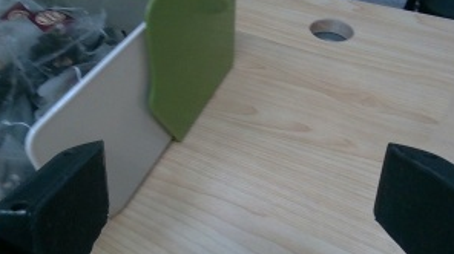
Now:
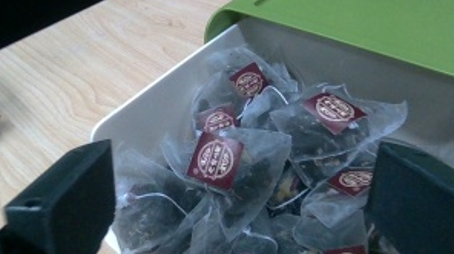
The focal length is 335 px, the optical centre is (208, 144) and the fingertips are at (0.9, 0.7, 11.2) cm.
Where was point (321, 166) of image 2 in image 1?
[59, 66]
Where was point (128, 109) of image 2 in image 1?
out of view
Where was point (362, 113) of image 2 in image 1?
[71, 18]
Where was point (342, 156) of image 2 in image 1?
[70, 56]
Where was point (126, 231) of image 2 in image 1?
out of view
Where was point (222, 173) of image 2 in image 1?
out of view
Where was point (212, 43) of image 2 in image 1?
out of view
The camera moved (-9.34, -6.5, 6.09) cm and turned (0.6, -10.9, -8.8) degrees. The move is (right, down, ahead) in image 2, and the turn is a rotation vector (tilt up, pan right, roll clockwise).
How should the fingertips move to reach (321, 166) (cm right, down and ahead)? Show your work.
In image 1: (59, 66)
Lens distortion: small
With the camera's turn undone = (59, 66) rotated by (-0.6, 10.9, 8.8) degrees = (142, 58)
Disparity in x = 142 - 321 = -179 px
Pixels from centre = 142 - 208 = -66 px
Depth = (focal length * move right - pixels from centre * move ahead) / disparity = (335 * (-9.34) - (-66) * 6.09) / (-179) = (-3128.9 - (-401.94)) / (-179) = -2726.96 / (-179) = 15.2 cm
Right of the camera = (x - centre x) * depth / focal length = (321 - 208) * 15.2 / 335 = 5.1 cm
Down from the camera = (y - centre y) * depth / focal length = (166 - 144) * 15.2 / 335 = 1.0 cm
Offset = (right, down, depth) - fingertips = (5.1, 1.0, 15.2) - (0.9, 0.7, 11.2) = (4.2, 0.3, 4.0) cm
Would the fingertips close on that exact spot? no
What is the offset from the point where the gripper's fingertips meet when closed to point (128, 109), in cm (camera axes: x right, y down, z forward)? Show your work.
In image 1: out of view, so can't triangulate
Estimated depth ≈ 16.3 cm
Right of the camera = (x - centre x) * depth / focal length = (128 - 208) * 16.3 / 335 = -3.9 cm
Down from the camera = (y - centre y) * depth / focal length = (109 - 144) * 16.3 / 335 = -1.7 cm
Offset = (right, down, depth) - fingertips = (-3.9, -1.7, 16.3) - (0.9, 0.7, 11.2) = (-4.8, -2.4, 5.1) cm
Would the fingertips close on that exact spot? no
